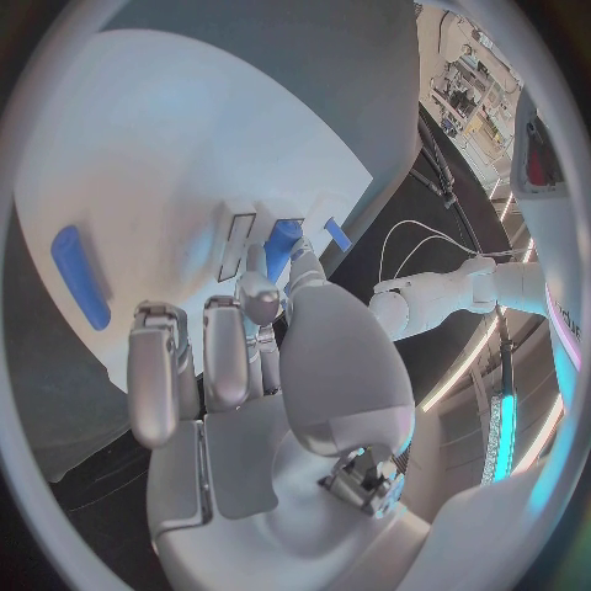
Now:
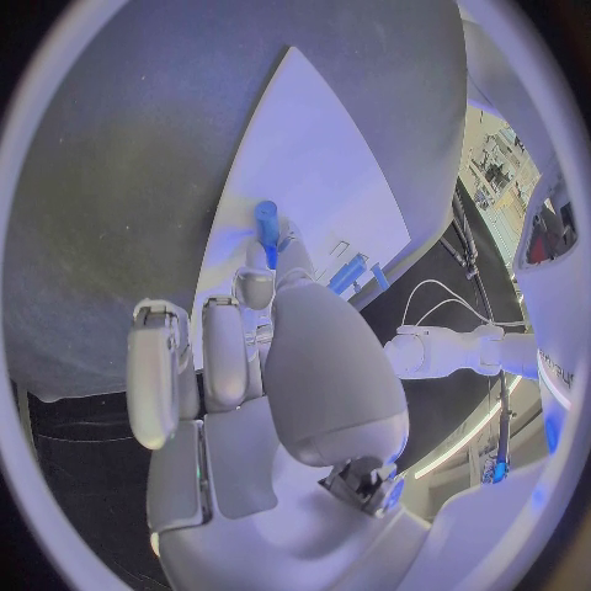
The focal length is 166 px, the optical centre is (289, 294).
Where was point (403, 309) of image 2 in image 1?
[378, 259]
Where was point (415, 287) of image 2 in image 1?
[389, 231]
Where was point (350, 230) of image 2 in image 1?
[256, 193]
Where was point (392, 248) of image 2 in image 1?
[348, 195]
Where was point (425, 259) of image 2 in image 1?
[396, 198]
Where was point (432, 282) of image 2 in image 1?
[408, 222]
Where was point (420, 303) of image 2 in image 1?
[397, 248]
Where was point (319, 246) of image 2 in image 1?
[210, 237]
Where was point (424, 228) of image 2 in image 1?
[387, 163]
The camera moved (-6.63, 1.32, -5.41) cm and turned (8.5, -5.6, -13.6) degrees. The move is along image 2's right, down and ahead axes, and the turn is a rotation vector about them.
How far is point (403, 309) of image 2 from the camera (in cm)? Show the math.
Match in image 1: (378, 259)
Lens distortion: too large to triangulate
Depth ≈ 64.9 cm
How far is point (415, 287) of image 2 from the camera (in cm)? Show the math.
Match in image 1: (389, 231)
Lens distortion: too large to triangulate
Depth ≈ 60.9 cm
